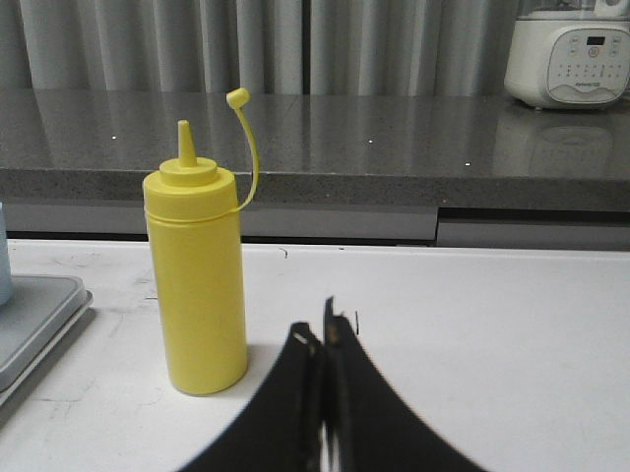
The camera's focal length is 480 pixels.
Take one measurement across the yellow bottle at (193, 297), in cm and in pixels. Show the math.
Real size ≈ 17.6 cm
Edges: (188, 392), (201, 157)
Apparent size = √((201 - 188)² + (392 - 157)²) = 235 px
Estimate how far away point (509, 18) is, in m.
1.073
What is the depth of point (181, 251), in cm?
31.8
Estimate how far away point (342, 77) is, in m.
1.150
